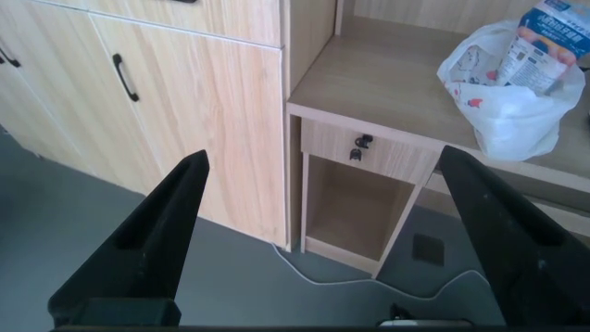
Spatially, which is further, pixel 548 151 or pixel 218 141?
pixel 218 141

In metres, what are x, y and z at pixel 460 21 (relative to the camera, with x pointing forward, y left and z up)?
(0.807, -0.436, 0.379)

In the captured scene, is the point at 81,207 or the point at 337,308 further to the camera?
the point at 81,207

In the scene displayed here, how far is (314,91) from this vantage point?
0.65 meters

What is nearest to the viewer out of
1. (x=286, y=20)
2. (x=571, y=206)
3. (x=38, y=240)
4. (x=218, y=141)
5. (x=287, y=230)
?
(x=286, y=20)

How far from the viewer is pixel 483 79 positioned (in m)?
0.68

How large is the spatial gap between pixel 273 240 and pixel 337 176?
350mm

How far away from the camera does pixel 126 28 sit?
0.64 meters

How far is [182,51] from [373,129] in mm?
420

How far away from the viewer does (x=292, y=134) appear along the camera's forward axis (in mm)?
701

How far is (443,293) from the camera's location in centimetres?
102.2

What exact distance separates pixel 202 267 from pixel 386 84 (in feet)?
2.81

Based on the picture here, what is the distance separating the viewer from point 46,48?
77.6 cm

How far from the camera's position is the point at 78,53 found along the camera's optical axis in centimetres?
74.3

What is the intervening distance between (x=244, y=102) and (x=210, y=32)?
0.15 metres

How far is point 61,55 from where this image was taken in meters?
0.77

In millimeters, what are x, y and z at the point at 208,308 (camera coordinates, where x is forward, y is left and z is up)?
(988, 283, -469)

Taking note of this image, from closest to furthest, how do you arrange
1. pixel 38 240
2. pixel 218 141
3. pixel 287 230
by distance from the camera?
pixel 218 141
pixel 287 230
pixel 38 240

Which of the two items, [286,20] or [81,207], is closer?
[286,20]

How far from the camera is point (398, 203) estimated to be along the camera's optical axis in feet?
2.93

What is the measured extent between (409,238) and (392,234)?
325mm

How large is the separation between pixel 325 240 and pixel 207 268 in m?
0.43

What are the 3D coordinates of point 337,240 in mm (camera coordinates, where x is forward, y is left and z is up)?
(1034, -145, -257)
